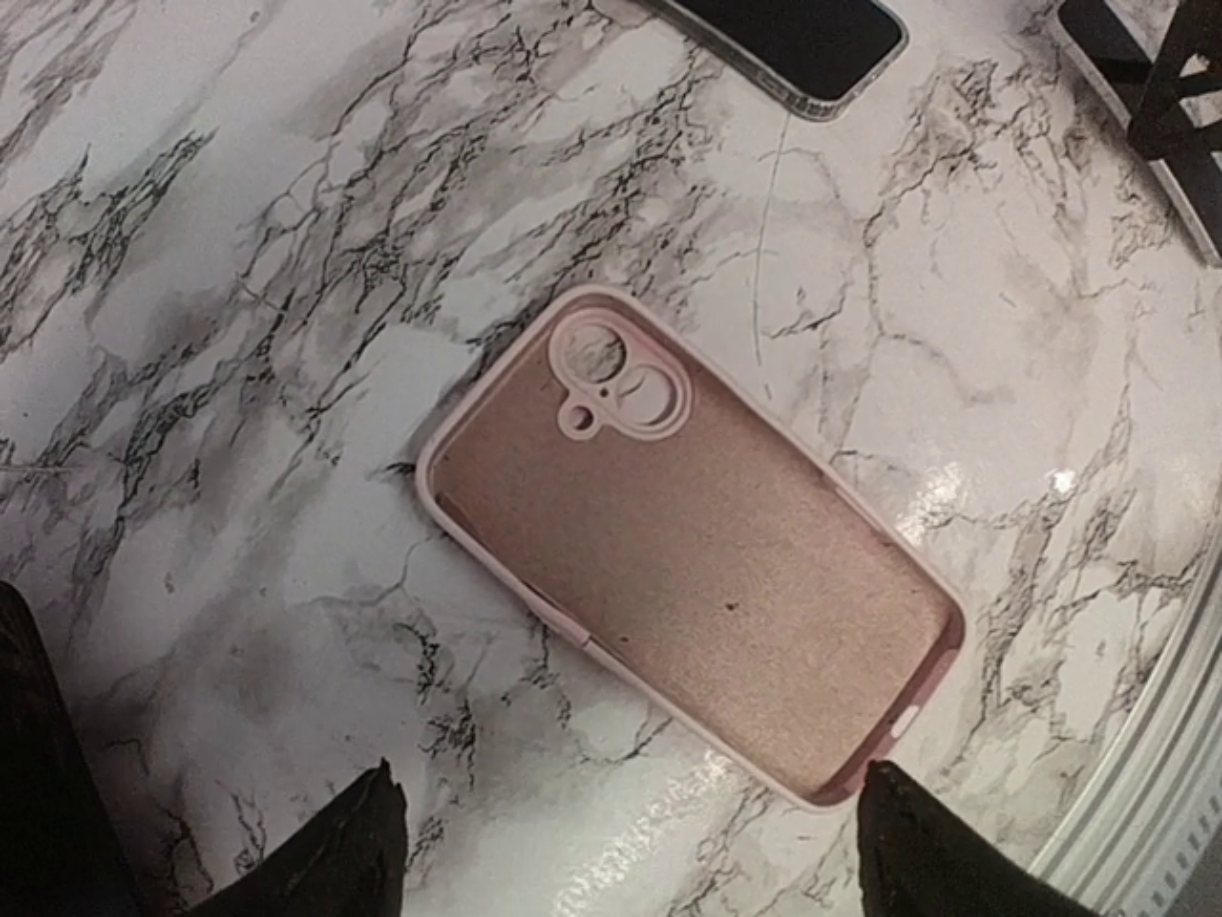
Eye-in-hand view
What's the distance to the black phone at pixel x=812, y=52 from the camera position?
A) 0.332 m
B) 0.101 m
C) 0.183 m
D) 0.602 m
C)
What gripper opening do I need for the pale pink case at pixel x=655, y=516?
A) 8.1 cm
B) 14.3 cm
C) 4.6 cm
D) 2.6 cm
A)
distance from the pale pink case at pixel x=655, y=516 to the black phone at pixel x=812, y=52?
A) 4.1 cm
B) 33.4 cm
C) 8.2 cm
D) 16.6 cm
D)
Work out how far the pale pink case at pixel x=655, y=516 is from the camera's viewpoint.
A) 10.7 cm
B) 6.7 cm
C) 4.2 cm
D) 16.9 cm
D)
